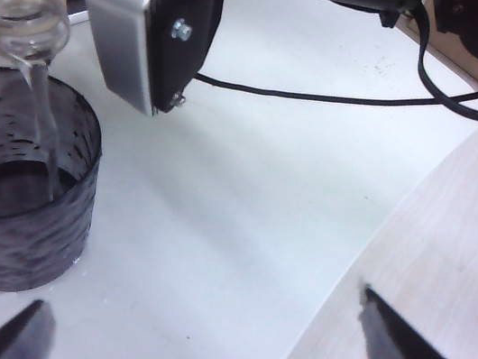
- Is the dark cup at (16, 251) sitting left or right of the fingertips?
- Left
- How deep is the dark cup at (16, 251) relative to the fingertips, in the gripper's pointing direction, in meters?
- 0.073 m
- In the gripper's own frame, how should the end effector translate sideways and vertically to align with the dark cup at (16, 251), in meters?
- Left: 0.094 m, down: 0.053 m
